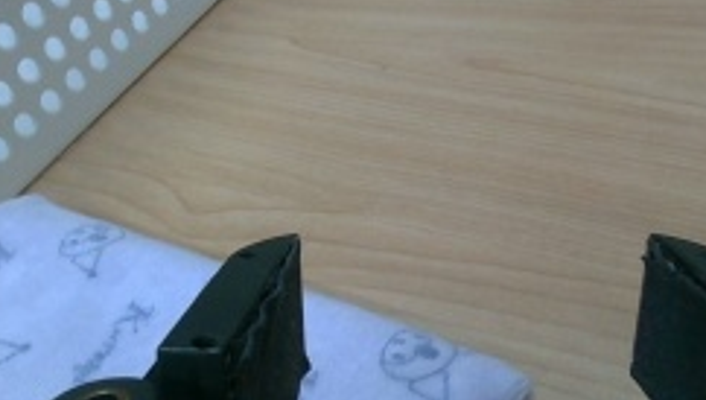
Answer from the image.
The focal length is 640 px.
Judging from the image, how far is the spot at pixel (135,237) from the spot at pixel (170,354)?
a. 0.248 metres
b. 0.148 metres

b

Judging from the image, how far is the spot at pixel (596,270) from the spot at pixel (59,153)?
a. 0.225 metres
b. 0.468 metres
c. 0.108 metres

a

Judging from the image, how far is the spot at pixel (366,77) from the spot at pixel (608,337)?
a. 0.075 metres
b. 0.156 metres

b

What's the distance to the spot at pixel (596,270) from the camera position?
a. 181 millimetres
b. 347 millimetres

a

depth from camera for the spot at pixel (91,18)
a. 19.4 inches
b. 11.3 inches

b

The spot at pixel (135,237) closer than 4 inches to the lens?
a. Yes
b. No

b

